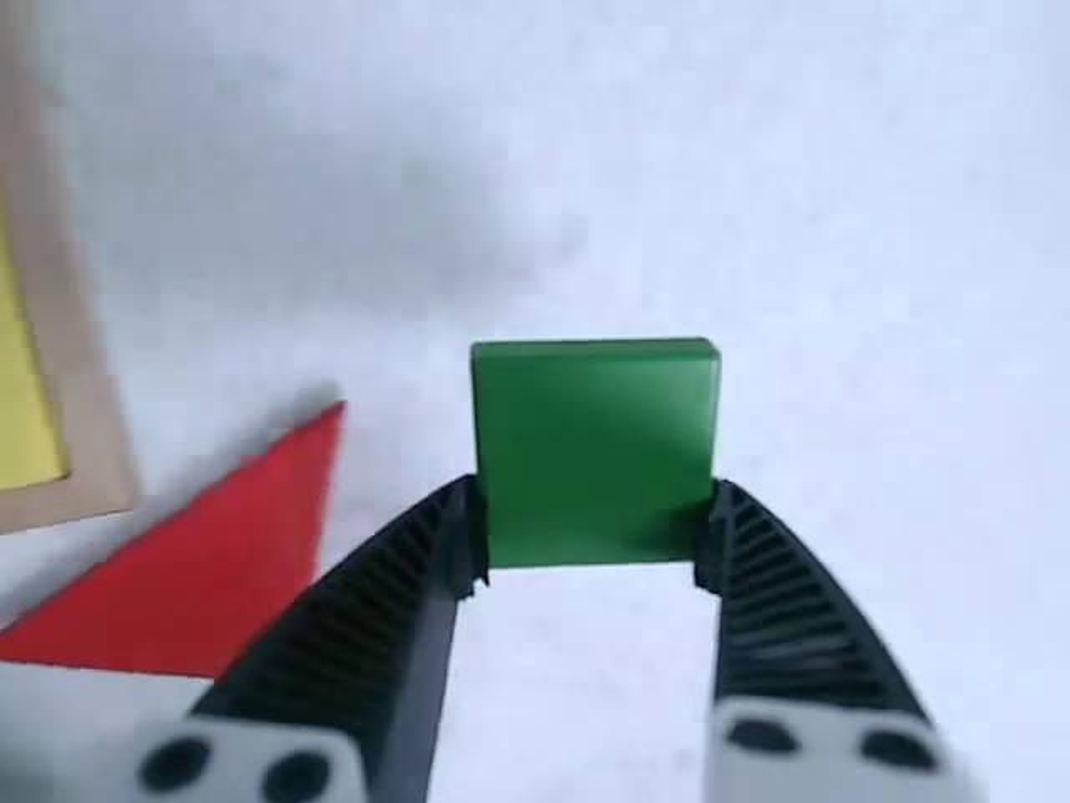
Prompt: Moving from the red triangle @ <203, 536> to the green square @ <594, 449>, does the horizontal pixel coordinate increase?
Response: yes

Prompt: Packing a shelf left to right in the order shown in the photo, does the red triangle @ <203, 536> go in after or before the green square @ <594, 449>?
Response: before

